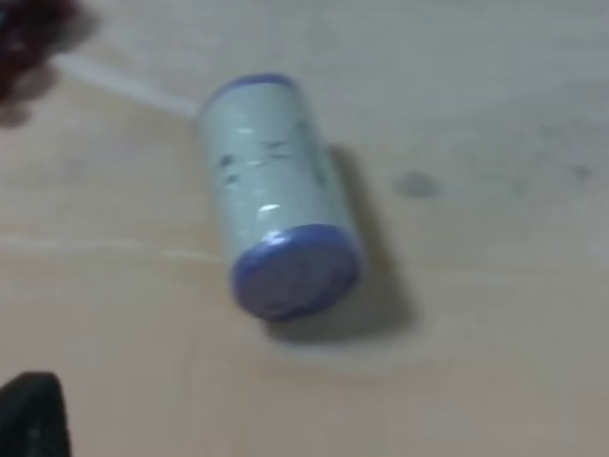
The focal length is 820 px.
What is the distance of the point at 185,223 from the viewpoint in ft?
1.504

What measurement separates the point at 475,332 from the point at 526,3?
0.267m

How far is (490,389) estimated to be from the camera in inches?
15.13

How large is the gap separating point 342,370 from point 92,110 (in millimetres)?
238

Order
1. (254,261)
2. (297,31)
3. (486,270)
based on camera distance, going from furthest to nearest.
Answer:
(297,31), (486,270), (254,261)

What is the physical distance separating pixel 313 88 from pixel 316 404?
0.214 metres

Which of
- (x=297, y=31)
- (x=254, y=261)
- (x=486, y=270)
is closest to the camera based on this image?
(x=254, y=261)

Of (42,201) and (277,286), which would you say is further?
(42,201)

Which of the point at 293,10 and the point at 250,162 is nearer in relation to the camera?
the point at 250,162

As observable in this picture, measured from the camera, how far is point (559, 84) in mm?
504

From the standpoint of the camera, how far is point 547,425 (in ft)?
1.221

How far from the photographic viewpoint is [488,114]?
49.3 centimetres

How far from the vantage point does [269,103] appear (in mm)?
417

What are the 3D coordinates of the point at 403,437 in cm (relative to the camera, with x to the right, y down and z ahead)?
(4.4, 9.3, 37.4)

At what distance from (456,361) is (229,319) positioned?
11.3 centimetres

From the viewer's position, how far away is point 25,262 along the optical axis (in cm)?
44.9

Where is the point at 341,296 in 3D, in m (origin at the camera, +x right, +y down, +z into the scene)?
(0.018, 0.033, 0.408)

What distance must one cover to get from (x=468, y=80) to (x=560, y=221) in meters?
0.121

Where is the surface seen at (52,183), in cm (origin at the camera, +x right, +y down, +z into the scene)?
(-14.3, -2.6, 48.3)

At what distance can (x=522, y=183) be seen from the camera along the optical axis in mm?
457

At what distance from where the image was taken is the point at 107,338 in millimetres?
416

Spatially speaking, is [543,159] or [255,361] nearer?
[255,361]

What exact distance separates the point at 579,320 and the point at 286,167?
0.162 m
